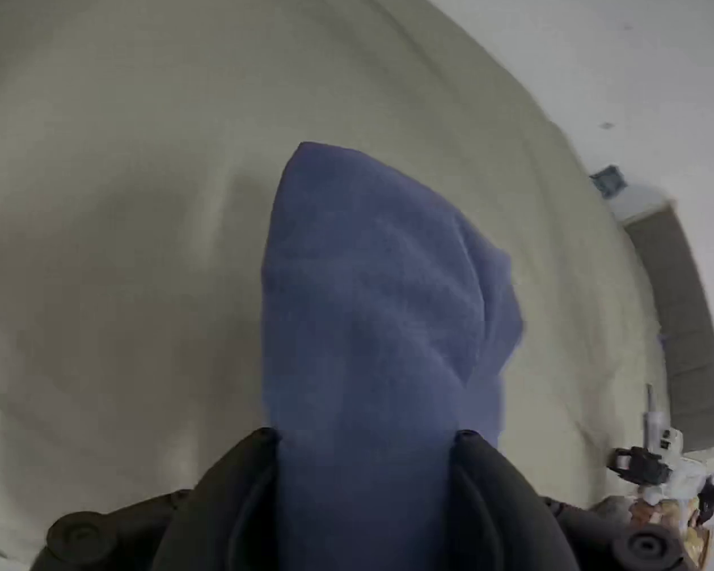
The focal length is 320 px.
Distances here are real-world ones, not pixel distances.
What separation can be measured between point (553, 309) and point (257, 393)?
1.202ft

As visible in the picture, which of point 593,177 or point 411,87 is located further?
point 593,177

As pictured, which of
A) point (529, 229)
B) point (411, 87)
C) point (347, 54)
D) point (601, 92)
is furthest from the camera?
point (601, 92)

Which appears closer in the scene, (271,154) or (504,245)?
(271,154)

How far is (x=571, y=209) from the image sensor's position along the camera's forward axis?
0.58 meters

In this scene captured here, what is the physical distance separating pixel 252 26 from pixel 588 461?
0.65m

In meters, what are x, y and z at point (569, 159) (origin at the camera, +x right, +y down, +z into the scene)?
(0.667, -0.404, 0.822)

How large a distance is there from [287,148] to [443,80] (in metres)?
0.32

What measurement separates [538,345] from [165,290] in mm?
342

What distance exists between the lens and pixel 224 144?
174mm

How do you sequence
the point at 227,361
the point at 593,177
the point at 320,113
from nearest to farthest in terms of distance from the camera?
the point at 227,361 → the point at 320,113 → the point at 593,177

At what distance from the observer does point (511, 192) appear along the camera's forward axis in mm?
378

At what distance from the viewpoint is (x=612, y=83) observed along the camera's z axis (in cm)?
74.7

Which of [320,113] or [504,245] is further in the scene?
[504,245]

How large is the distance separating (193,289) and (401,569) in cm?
14.4

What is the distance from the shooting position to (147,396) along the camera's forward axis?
119 mm

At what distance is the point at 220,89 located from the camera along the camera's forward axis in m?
0.18

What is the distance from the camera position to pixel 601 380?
431 mm

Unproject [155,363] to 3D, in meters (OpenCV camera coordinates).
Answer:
(-0.092, 0.035, 0.126)

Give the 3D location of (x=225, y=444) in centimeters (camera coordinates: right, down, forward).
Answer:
(-6.2, 7.4, 13.2)

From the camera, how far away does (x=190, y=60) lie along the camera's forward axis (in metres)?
0.17

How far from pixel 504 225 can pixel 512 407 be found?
198 mm

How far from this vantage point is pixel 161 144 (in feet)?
0.50
